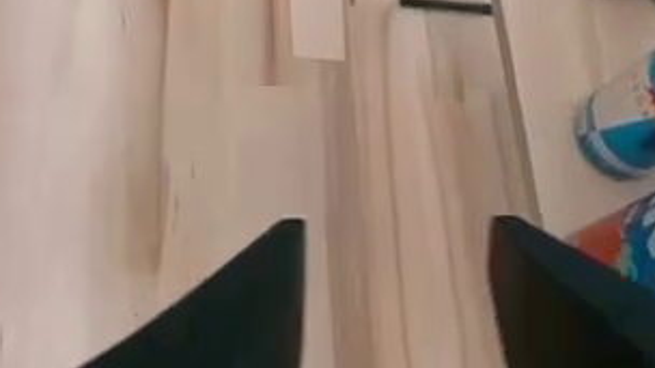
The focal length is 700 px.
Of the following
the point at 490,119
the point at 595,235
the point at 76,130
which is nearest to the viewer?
the point at 595,235

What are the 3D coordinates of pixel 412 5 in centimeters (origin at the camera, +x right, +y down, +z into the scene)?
(7.0, -14.8, 56.7)

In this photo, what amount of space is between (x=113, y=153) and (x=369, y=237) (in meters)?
0.18

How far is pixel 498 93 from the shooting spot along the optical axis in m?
0.56

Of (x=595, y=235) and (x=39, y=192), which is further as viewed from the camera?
(x=39, y=192)

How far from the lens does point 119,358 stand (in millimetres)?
65

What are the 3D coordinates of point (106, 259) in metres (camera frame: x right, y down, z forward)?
(-0.138, 0.046, 0.443)

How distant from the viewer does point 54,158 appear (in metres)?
0.46

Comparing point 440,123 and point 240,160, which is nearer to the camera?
point 240,160

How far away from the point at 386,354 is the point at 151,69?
253mm

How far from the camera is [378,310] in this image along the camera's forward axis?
47.6 cm

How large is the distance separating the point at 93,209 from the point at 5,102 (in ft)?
0.31

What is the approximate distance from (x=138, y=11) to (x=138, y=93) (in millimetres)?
67

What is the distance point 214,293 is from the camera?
7.9 cm

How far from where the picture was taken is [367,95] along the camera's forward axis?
0.53 meters

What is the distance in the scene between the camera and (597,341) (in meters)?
0.07

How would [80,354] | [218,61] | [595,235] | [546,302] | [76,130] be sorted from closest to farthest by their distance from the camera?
[546,302] → [595,235] → [80,354] → [76,130] → [218,61]

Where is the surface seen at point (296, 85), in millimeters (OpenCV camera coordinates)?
(-23, -74, 517)

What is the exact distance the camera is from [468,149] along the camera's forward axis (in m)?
0.54

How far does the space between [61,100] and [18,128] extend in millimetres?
33

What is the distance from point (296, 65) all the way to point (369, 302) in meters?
0.18

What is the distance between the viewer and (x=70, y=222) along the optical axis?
17.48 inches
